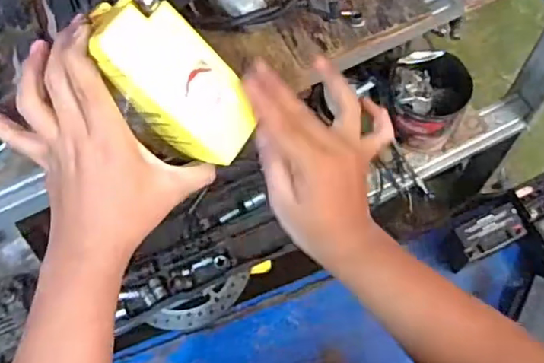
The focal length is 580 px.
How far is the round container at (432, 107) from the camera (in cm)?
109.6
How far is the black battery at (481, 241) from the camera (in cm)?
103.3
